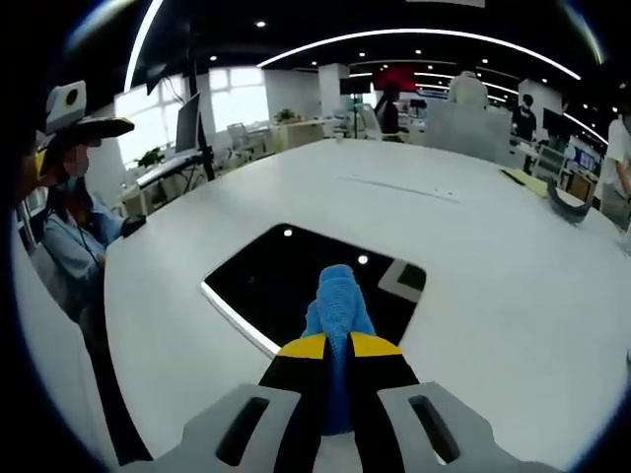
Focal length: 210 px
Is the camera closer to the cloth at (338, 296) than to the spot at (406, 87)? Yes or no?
yes
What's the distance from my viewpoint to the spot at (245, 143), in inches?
144.3 in
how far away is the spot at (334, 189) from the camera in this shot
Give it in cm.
43.4 cm
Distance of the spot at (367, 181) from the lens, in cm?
46.0 cm
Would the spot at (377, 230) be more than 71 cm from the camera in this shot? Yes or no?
no
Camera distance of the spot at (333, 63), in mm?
4395 mm
